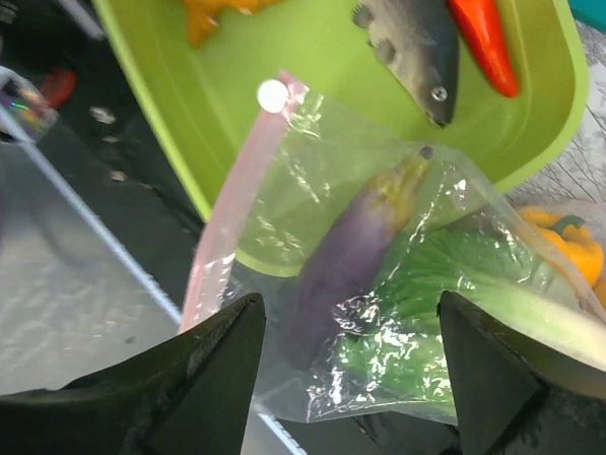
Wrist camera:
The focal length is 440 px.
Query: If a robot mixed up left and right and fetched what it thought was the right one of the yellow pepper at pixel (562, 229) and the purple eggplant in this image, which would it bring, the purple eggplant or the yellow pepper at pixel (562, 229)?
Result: the purple eggplant
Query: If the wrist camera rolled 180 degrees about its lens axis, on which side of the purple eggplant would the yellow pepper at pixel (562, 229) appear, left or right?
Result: left
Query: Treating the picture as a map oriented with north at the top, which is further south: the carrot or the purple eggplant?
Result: the purple eggplant
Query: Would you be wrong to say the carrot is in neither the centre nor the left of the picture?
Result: no
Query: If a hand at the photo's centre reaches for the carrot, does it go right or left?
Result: right
